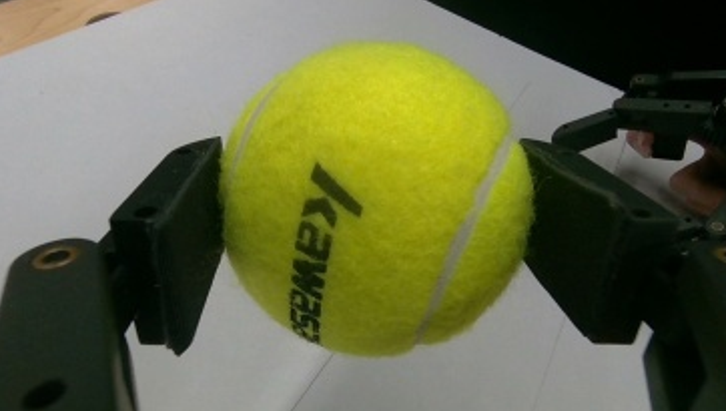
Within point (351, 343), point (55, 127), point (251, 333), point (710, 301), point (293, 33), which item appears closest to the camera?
point (710, 301)

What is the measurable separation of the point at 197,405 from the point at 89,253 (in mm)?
134

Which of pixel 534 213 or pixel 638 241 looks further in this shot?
pixel 534 213

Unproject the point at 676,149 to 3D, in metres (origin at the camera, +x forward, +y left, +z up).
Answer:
(0.290, -0.202, 0.036)

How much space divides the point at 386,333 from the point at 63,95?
0.963 ft

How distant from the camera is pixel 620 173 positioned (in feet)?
1.123

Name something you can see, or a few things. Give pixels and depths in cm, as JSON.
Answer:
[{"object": "yellow felt tennis ball", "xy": [378, 197], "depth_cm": 7.7}]

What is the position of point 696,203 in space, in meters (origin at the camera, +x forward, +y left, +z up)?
(0.296, -0.219, 0.001)

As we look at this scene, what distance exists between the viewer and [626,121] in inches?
11.17

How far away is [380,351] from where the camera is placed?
0.305 ft

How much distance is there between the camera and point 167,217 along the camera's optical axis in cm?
7.3

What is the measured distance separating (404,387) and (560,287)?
0.130m

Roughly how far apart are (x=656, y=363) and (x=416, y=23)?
41.2cm

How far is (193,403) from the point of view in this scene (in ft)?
0.584

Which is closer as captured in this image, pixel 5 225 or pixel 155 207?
pixel 155 207

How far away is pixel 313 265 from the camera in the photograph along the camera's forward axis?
0.084 meters

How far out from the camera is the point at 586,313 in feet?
0.284

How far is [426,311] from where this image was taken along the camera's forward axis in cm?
8.5
